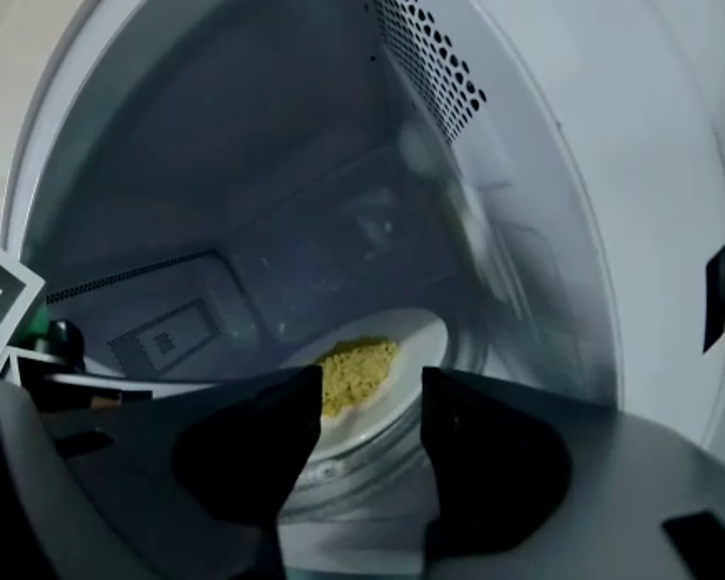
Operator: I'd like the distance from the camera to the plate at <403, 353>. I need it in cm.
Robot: around 15.9 centimeters
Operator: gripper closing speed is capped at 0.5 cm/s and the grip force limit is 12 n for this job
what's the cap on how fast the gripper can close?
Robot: the closing speed is capped at 0.5 cm/s.
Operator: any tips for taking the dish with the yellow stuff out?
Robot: grip the rim and keep it level
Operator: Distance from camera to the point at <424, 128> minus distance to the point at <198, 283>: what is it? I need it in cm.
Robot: around -20.6 centimeters
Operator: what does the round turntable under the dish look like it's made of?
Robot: it looks like it's made of clear glass.
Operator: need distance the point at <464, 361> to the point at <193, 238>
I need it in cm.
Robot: around 28.9 centimeters
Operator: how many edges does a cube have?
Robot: twelve edges
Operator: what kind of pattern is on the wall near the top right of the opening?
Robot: there's a patch of small dark holes laid out in rows.
